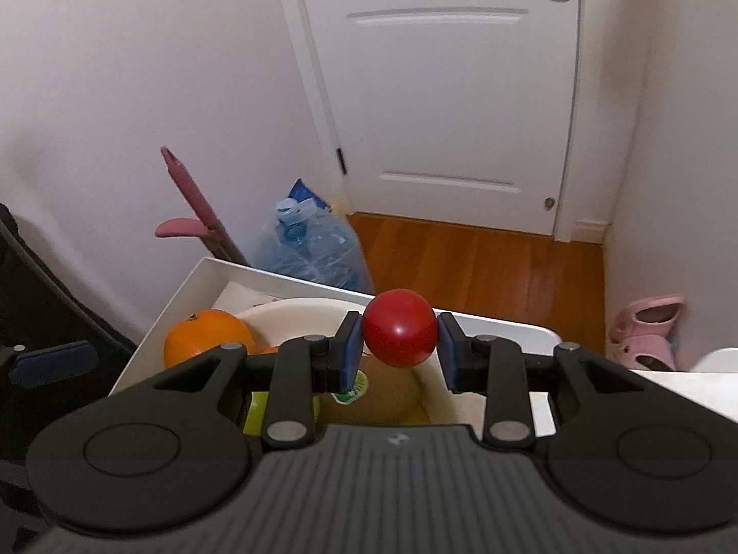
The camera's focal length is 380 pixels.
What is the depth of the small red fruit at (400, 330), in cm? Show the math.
Actual span ≈ 2.9 cm
Edges: (400, 288), (400, 367)
Apparent span = 367 − 288 = 79 px
Depth = focal length × actual span / apparent span = 380 × 2.9 / 79 = 13.9 cm
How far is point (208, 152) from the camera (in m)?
0.829
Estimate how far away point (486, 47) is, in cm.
90.4
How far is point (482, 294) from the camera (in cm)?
116.4
